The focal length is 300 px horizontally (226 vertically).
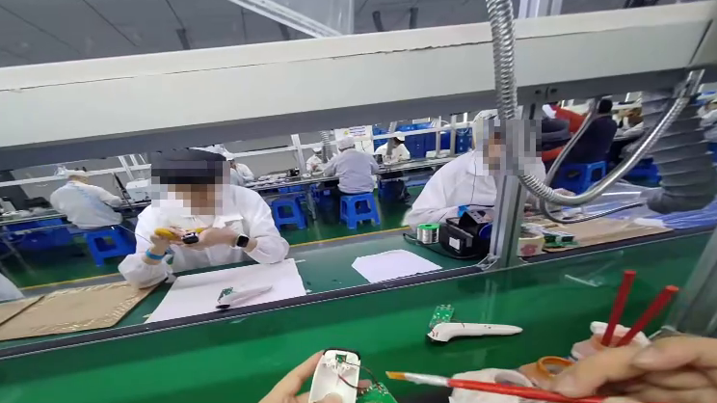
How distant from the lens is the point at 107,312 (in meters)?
0.615

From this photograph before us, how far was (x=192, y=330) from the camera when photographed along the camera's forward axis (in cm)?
53.3

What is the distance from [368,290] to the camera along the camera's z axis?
66.7cm

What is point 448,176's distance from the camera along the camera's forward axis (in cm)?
121.8

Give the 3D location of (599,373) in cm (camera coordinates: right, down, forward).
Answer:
(11.5, 10.9, 13.9)

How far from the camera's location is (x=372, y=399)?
0.679ft

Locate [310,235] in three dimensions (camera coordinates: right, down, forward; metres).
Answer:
(-0.920, 0.845, 5.550)

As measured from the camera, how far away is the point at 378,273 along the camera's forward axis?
2.533 feet

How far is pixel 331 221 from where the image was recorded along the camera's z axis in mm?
5538

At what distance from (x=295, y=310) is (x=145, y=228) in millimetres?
615

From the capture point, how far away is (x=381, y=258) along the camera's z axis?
0.889 metres

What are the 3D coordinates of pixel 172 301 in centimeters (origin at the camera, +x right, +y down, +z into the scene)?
(-47.6, 33.0, 66.0)

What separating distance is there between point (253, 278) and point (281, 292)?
0.517 feet

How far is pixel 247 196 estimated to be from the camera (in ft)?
3.246

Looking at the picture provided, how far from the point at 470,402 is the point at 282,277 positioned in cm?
60.5

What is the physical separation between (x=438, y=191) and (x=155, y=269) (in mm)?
1028

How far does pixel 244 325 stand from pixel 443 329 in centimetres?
39.7

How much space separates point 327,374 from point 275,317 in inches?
15.88
